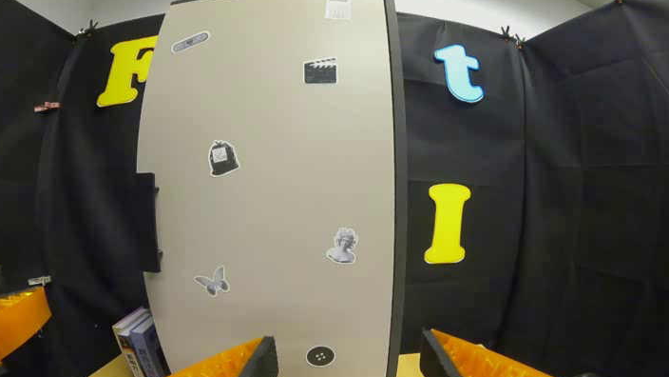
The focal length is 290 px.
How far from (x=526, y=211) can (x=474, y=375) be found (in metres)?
0.89

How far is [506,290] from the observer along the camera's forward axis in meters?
0.79

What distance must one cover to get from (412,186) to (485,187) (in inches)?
9.32

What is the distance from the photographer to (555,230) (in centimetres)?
64.8

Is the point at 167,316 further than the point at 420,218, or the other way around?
the point at 420,218

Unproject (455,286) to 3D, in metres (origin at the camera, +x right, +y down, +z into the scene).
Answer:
(0.387, 0.342, 0.806)

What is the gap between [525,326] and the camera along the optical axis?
2.190 feet

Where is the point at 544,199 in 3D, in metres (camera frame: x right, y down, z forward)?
(0.646, 0.018, 0.706)

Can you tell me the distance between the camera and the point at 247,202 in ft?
0.84

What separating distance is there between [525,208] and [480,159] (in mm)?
243

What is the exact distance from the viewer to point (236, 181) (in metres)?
0.26

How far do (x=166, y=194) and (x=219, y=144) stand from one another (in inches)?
3.04

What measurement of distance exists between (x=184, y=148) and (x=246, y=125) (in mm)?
67

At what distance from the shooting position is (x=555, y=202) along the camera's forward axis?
0.66 m

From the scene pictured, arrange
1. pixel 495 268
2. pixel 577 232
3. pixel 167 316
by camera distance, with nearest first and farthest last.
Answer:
pixel 167 316
pixel 577 232
pixel 495 268

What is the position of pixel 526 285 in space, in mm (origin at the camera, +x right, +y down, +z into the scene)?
(624, 334, 715)

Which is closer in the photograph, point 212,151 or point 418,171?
point 212,151

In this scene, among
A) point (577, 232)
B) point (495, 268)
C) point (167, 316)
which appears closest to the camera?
point (167, 316)

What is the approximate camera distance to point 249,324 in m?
0.25

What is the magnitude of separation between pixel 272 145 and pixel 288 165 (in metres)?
0.03

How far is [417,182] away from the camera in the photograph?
0.81 m

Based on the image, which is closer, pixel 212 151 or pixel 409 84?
pixel 212 151

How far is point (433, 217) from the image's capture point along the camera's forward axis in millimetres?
809
